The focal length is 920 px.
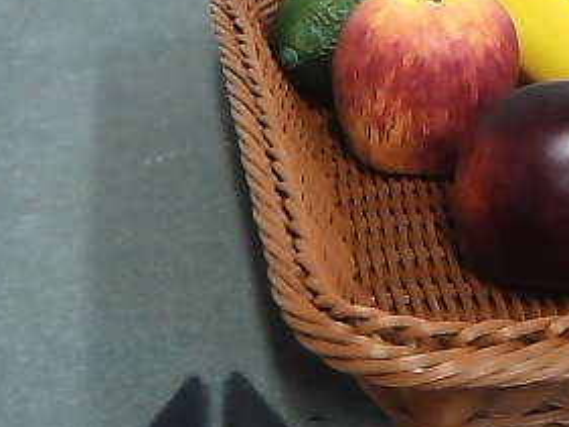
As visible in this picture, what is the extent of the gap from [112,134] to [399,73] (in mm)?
150

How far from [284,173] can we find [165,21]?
0.923 feet

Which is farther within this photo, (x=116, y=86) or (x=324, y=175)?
(x=116, y=86)

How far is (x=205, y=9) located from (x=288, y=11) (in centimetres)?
15.4

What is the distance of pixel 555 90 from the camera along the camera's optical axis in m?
0.28

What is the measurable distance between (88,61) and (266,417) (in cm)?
40.1

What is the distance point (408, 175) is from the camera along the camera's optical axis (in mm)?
358

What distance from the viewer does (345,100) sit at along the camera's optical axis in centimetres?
35.0

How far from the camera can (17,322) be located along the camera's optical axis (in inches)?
12.24

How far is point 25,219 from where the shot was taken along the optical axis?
36.1 centimetres

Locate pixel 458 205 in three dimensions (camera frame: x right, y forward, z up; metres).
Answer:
(0.056, 0.301, 0.003)

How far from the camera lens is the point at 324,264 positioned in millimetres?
249

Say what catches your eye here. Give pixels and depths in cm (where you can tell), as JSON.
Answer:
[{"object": "green fruit", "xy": [335, 15]}, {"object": "glossy dark maroon plum", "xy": [559, 185], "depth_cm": 26.8}, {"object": "woven brown wicker basket", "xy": [363, 282]}, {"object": "red-orange apple-like fruit", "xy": [424, 73], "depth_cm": 32.6}]

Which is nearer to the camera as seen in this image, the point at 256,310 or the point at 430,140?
the point at 256,310

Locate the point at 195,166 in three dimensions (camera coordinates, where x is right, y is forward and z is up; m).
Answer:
(-0.038, 0.394, 0.020)

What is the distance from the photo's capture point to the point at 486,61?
33.0 cm

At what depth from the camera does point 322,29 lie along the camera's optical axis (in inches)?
15.08

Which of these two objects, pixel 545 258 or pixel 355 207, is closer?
pixel 545 258
